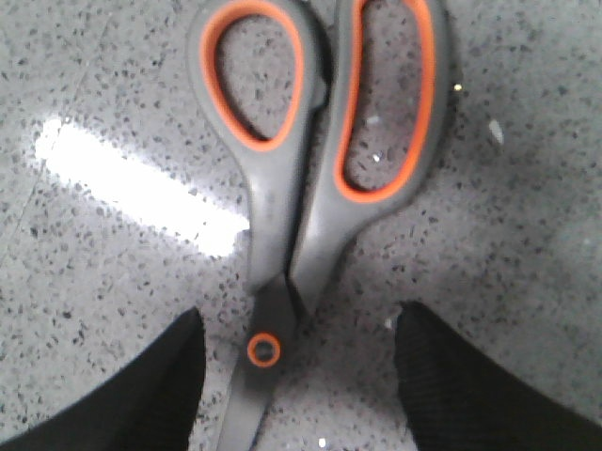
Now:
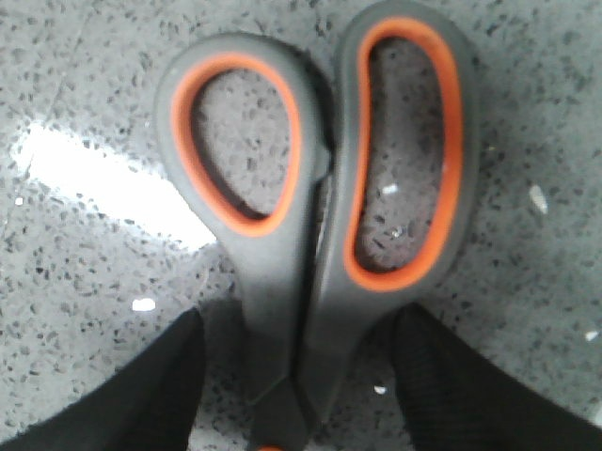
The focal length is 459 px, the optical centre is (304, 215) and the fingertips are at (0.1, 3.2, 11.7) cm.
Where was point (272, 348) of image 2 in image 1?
[271, 246]
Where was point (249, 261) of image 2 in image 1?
[255, 172]
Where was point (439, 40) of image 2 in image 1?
out of view
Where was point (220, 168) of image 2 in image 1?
[233, 97]
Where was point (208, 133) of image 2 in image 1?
[225, 67]
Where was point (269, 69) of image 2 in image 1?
[279, 11]
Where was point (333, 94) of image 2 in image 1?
[330, 38]
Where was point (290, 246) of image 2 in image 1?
[290, 161]
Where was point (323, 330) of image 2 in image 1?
[313, 233]
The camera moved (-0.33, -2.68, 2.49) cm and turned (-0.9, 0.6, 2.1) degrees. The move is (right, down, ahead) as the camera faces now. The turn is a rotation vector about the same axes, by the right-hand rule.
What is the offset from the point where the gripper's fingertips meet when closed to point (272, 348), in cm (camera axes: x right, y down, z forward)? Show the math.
In image 1: (271, 246)
Lens distortion: small
With the camera's turn undone = (271, 246) rotated by (0.9, -0.6, -2.1) degrees = (267, 240)
Parallax in y = 240 - 348 = -108 px
Pixels from centre = 240 - 215 = 25 px
Depth = (focal length * move down - pixels from centre * move ahead) / parallax = (459 * (-2.68) - 25 * 2.49) / (-108) = (-1230.12 - 62.25) / (-108) = -1292.37 / (-108) = 12.0 cm
Right of the camera = (x - centre x) * depth / focal length = (272 - 304) * 12.0 / 459 = -0.8 cm
Down from the camera = (y - centre y) * depth / focal length = (348 - 215) * 12.0 / 459 = 3.5 cm
Offset = (right, down, depth) - fingertips = (-0.8, 3.5, 12.0) - (0.1, 3.2, 11.7) = (-0.9, 0.3, 0.3) cm
Would closing now pinch that exact spot? yes
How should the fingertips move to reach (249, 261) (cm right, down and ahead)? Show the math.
In image 1: (255, 172)
Lens distortion: small
With the camera's turn undone = (255, 172) rotated by (0.9, -0.6, -2.1) degrees = (248, 167)
Parallax in y = 167 - 261 = -94 px
Pixels from centre = 167 - 215 = -48 px
Depth = (focal length * move down - pixels from centre * move ahead) / parallax = (459 * (-2.68) - (-48) * 2.49) / (-94) = (-1230.12 - (-119.52)) / (-94) = -1110.6 / (-94) = 11.8 cm
Right of the camera = (x - centre x) * depth / focal length = (249 - 304) * 11.8 / 459 = -1.4 cm
Down from the camera = (y - centre y) * depth / focal length = (261 - 215) * 11.8 / 459 = 1.2 cm
Offset = (right, down, depth) - fingertips = (-1.4, 1.2, 11.8) - (0.1, 3.2, 11.7) = (-1.5, -2.0, 0.1) cm
Would closing now pinch that exact spot? no
